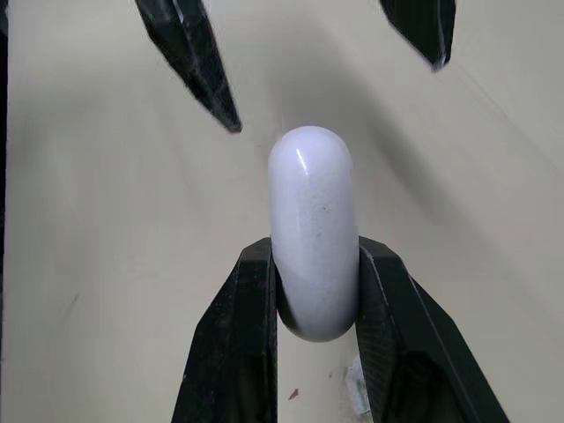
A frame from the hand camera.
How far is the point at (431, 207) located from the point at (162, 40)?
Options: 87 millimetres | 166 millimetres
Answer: 166 millimetres
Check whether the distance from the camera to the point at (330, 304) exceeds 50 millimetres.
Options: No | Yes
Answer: Yes
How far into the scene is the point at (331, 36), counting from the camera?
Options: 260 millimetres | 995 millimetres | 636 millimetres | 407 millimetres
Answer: 260 millimetres
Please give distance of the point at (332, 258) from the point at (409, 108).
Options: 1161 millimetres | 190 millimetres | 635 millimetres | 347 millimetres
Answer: 190 millimetres
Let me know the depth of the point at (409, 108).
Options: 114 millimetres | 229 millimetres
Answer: 229 millimetres
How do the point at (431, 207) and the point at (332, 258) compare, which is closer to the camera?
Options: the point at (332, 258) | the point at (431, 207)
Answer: the point at (332, 258)
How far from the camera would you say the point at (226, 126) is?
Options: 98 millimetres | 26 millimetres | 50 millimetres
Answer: 98 millimetres
